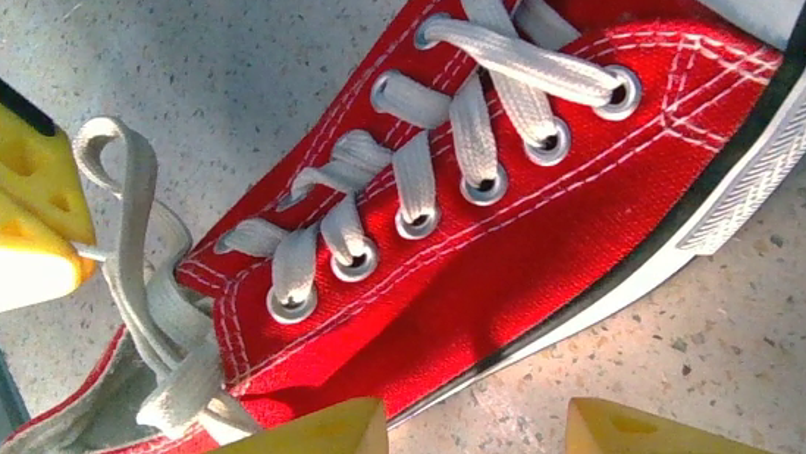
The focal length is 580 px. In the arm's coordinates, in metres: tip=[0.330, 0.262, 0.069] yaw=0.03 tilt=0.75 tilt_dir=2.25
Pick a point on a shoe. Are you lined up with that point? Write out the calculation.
Shoe: at (633, 38)
Spot straight below the gripper: (590, 375)
Error right in the image ~ 0.025 m
Error up in the image ~ 0.065 m
Image right, in the arm's axes = (cos(yaw), sin(yaw)) = (cos(0.03), sin(0.03)) = (1.000, 0.030)
Image up, in the arm's axes = (-sin(yaw), cos(yaw)) = (-0.030, 1.000)
Move = error right * image right + error up * image up = 0.025 * (1.000, 0.030) + 0.065 * (-0.030, 1.000) = (0.023, 0.066) m
New position = tip + move = (0.330, 0.262) + (0.023, 0.066) = (0.353, 0.328) m
Length of the move = sqrt(0.023**2 + 0.066**2) = 0.070 m
Lined up (within 0.02 m)? 0.070 >= 0.02, so no
